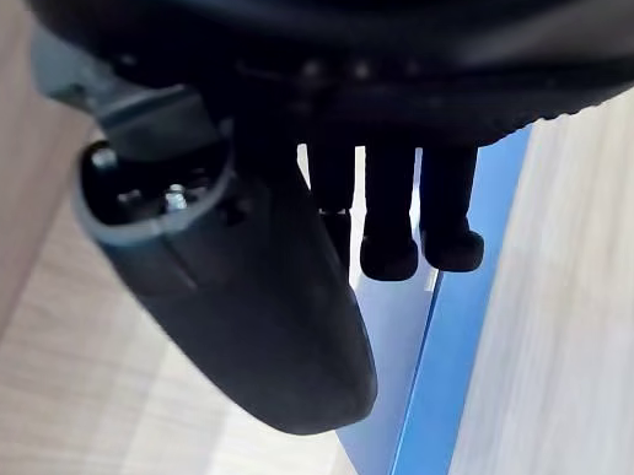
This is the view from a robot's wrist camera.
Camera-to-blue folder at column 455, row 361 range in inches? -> 8.9
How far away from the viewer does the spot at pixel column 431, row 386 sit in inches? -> 8.8
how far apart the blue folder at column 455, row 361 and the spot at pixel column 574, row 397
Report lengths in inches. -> 2.9
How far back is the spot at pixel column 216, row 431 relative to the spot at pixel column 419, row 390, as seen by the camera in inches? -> 7.8
